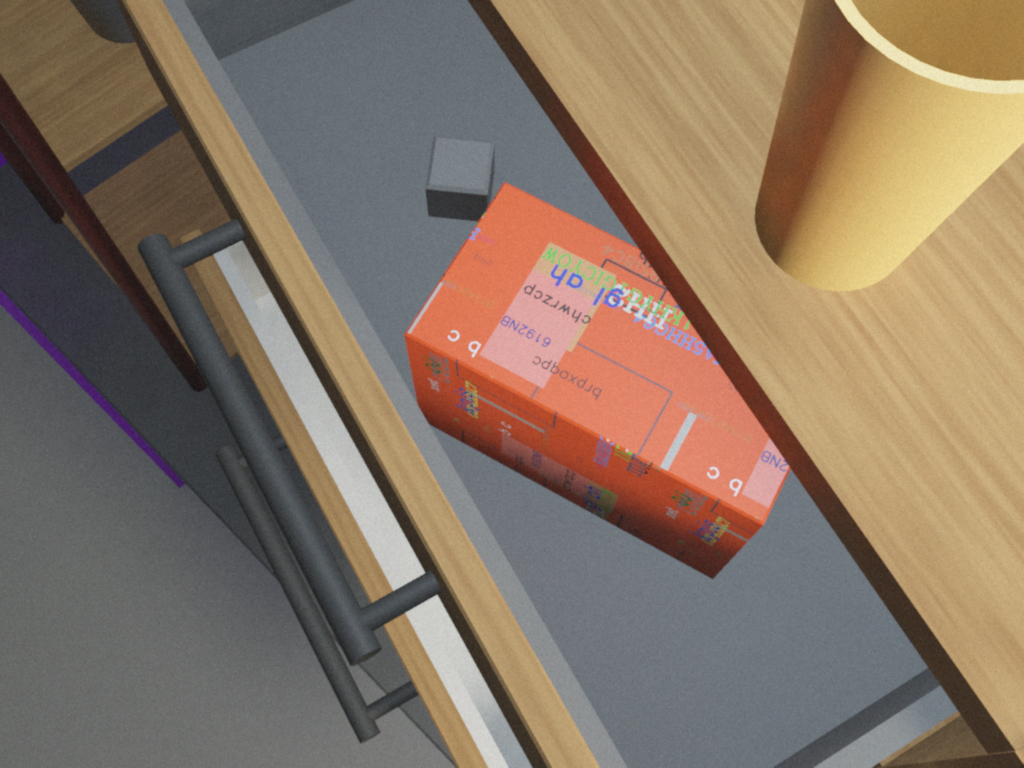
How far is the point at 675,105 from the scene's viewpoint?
1.135 feet

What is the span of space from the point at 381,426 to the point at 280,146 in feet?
0.586

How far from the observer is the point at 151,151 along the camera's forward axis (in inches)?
37.35

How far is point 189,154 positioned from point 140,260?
4.18 inches

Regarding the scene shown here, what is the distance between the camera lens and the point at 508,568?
0.327 metres

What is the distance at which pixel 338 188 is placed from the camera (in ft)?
1.471

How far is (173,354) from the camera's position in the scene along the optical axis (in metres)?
0.805

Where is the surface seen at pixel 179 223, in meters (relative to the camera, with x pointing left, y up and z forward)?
(0.277, 0.134, 0.924)

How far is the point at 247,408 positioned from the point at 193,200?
0.615 meters

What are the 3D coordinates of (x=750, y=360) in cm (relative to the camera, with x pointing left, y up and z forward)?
(-6.8, 0.7, 31.5)

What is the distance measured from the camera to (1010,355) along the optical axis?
31.7cm

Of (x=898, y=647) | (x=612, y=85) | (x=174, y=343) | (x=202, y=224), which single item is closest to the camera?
(x=612, y=85)

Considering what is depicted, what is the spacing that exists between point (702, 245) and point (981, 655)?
13.5 centimetres

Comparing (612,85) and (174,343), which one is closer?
(612,85)

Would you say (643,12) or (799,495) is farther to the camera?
(799,495)

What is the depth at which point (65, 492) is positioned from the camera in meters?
1.676

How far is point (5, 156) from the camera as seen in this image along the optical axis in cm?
83.3
